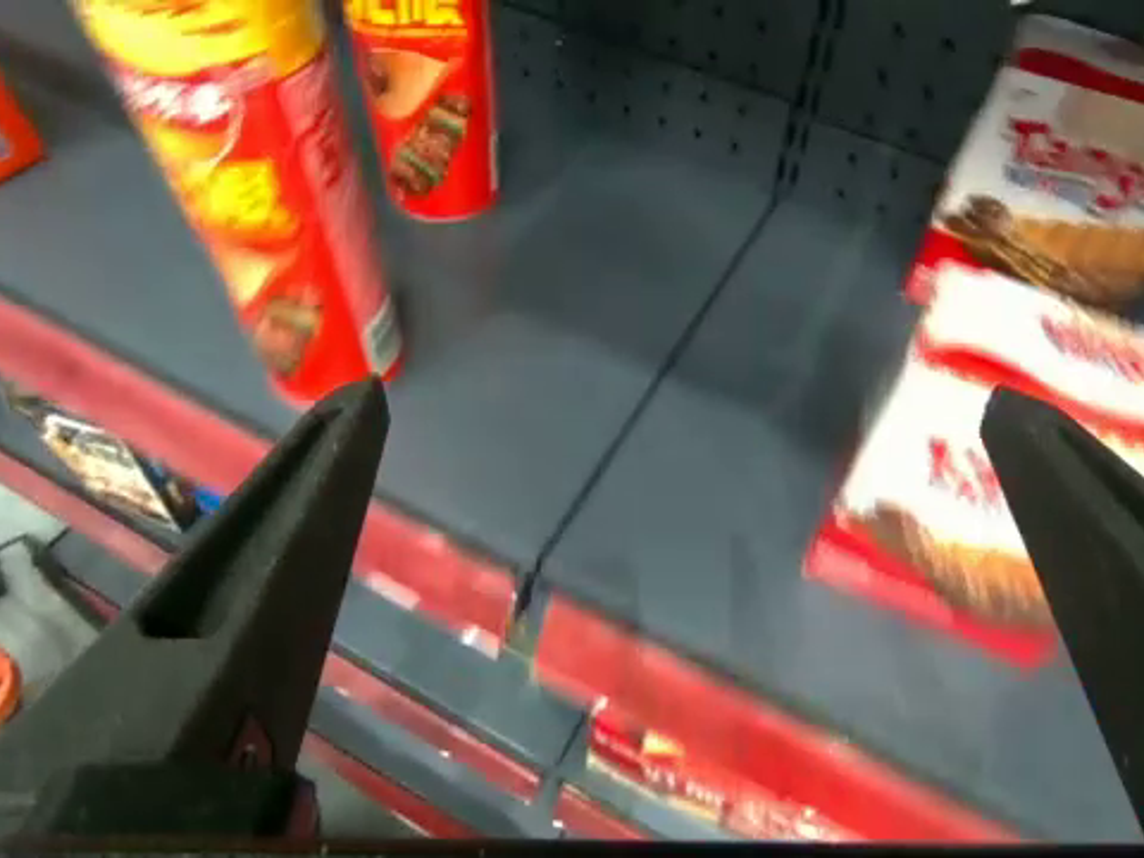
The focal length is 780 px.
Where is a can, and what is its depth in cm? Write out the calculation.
Pixel: (418, 36)
Endpoints: (370, 112), (494, 103)
Apparent size = √((494 − 370)² + (112 − 103)²) = 124 px
True size ≈ 6.3 cm
Distance from the camera = focal length × true size ÷ apparent size = 780 × 6.3 ÷ 124 = 39.6 cm
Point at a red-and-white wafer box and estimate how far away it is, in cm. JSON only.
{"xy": [916, 544], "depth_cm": 28.5}
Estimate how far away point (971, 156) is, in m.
0.398
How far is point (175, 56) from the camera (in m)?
0.227
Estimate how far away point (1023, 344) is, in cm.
23.9
